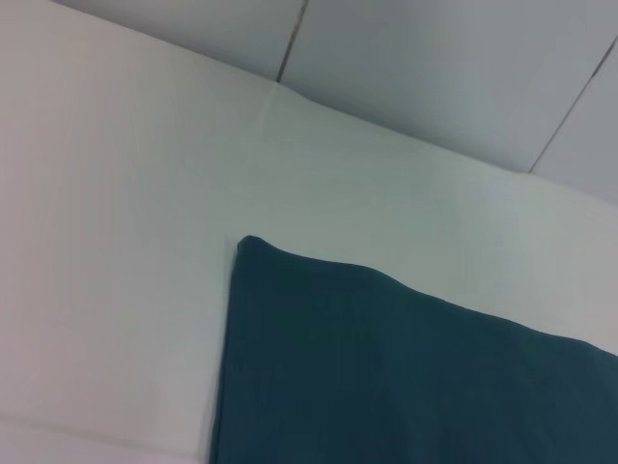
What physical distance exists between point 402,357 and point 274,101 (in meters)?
0.399

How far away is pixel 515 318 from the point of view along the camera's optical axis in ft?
1.691

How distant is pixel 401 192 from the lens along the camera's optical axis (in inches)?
24.91

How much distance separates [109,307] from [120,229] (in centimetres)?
7.9

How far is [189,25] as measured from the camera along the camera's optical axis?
0.693 metres

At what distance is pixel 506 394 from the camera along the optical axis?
1.395 feet

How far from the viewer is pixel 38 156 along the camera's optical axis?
0.447 meters

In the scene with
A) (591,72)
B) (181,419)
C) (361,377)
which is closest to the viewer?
(181,419)

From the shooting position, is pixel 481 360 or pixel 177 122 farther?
pixel 177 122

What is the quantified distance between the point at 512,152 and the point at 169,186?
0.527 meters

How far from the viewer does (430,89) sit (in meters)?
0.756

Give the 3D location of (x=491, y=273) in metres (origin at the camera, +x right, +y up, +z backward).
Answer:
(0.181, -0.035, -0.565)

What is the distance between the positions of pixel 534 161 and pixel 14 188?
0.674 m

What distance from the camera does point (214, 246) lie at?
0.440m

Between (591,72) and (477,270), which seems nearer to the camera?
(477,270)

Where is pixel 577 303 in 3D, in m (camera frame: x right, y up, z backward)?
(0.270, -0.066, -0.583)

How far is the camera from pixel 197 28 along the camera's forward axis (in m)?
0.696
